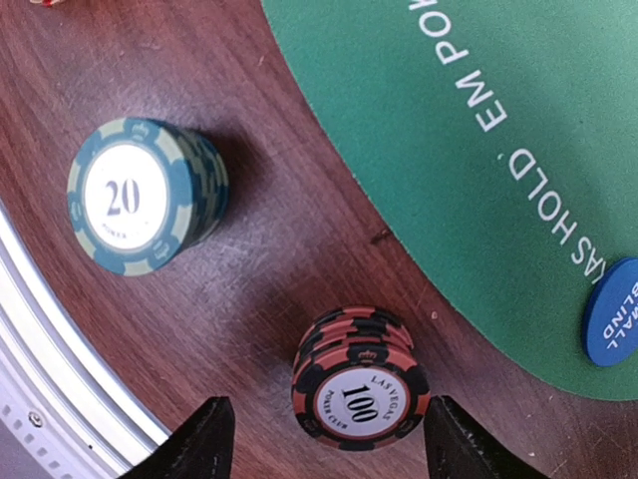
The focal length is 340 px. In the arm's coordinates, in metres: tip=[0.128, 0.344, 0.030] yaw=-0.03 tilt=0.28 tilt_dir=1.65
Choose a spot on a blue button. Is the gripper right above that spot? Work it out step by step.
Blue button: pixel (612, 308)
Going straight down, the gripper lands at: (329, 418)
Gap right in the picture ≈ 0.115 m
Gap up in the picture ≈ 0.022 m
Picture right, in the arm's axes = (cos(yaw), sin(yaw)) = (cos(-0.03), sin(-0.03)) = (1.000, -0.030)
Picture up, in the arm's axes = (-sin(yaw), cos(yaw)) = (0.030, 1.000)
Move = gap right * picture right + gap up * picture up = 0.115 * (1.000, -0.030) + 0.022 * (0.030, 1.000) = (0.116, 0.019) m
Target = tip + move = (0.128, 0.344) + (0.116, 0.019) = (0.244, 0.363) m
Distance to move = sqrt(0.116^2 + 0.019^2) = 0.118 m
Lined up (within 0.02 m)? 0.118 >= 0.02, so no
